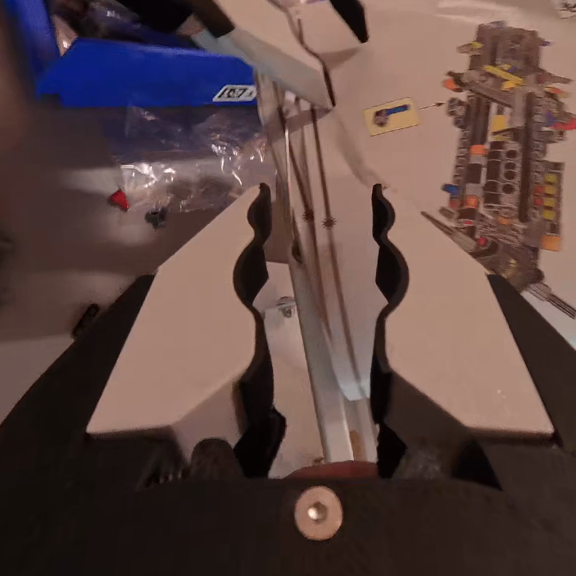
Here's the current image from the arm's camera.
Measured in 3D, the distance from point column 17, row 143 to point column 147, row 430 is 0.302 m.
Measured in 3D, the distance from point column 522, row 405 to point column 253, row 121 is 0.371 m.
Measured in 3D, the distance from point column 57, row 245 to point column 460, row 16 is 0.288 m.
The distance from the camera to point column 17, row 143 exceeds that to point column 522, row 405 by 0.223 m.
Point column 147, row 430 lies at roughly 0.068 m from the camera.
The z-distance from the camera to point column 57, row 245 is 0.297 m.
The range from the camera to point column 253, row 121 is 0.382 m.
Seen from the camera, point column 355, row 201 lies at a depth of 0.175 m.
